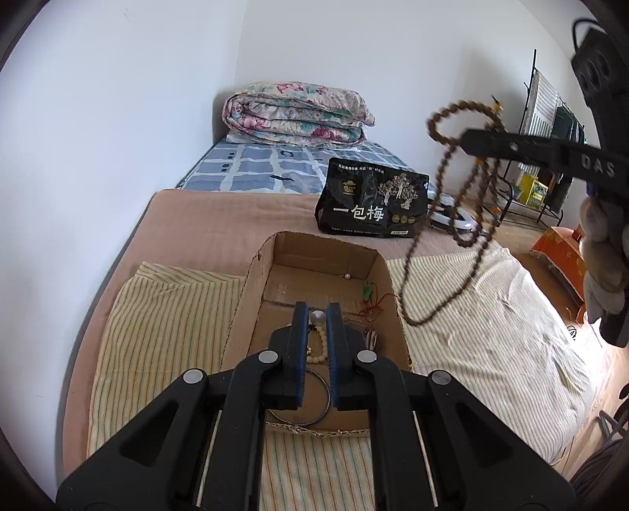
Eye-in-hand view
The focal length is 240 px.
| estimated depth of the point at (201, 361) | 0.229 m |
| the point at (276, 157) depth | 0.904 m |
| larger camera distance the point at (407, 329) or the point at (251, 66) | The point at (251, 66) |
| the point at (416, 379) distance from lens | 0.069 m |
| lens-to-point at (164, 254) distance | 0.356 m |
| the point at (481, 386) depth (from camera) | 0.239 m |
